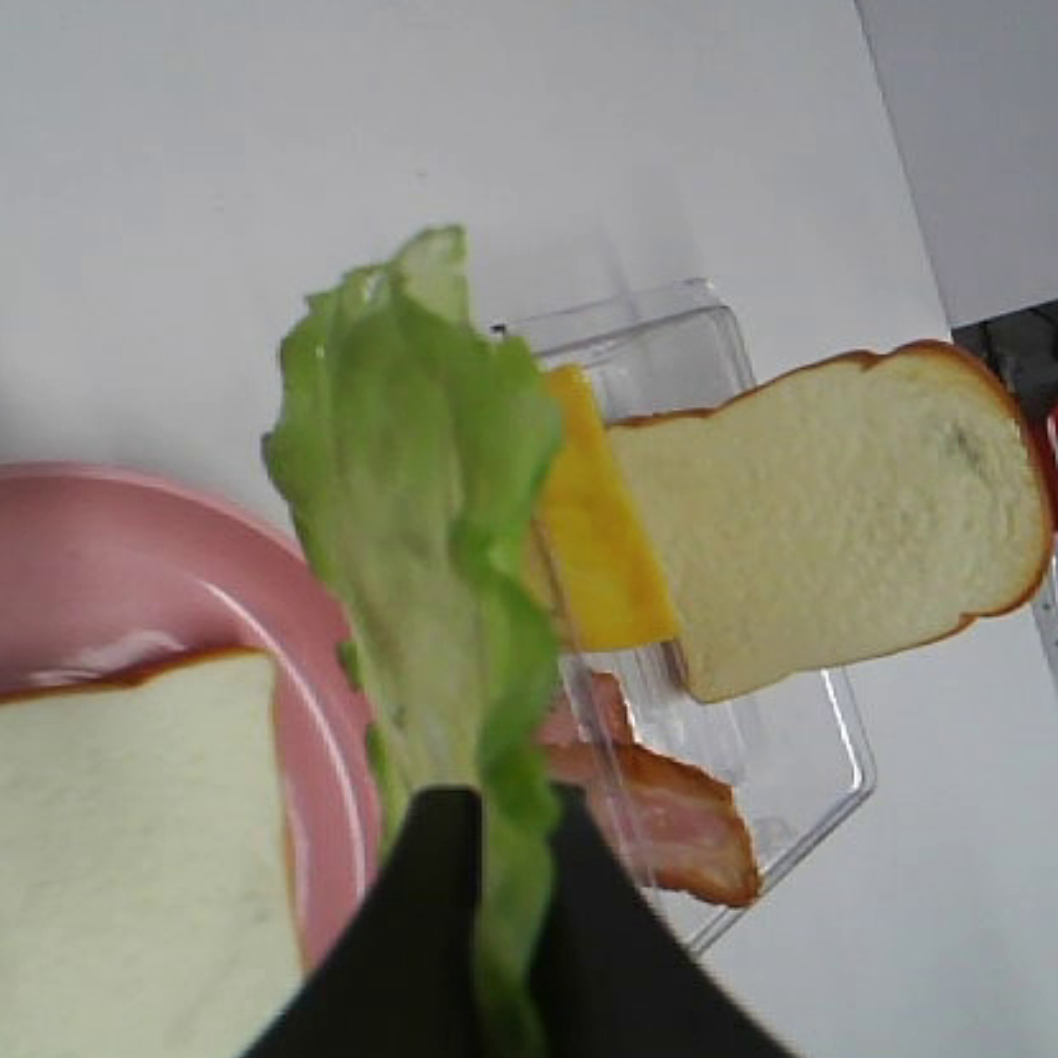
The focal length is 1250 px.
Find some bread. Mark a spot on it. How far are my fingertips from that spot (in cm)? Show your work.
Where the fingertips would meet: at (483, 876), depth ≈ 12.1 cm
Bread: at (855, 511), depth ≈ 42.5 cm
Ahead = object depth − fingertip depth = 42.5 − 12.1 = 30.4 cm
Right of the fingertips ≈ 12.5 cm
Down from the fingertips ≈ -4.4 cm
Straight-line distance = √(ahead² + right² + down²) = √(30.4² + 12.5² + (-4.4)²) = 33.2 cm
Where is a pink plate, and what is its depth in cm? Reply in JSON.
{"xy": [6, 577], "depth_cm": 29.4}
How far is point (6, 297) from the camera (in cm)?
31.5
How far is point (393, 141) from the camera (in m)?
0.419
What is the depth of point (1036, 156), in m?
0.645
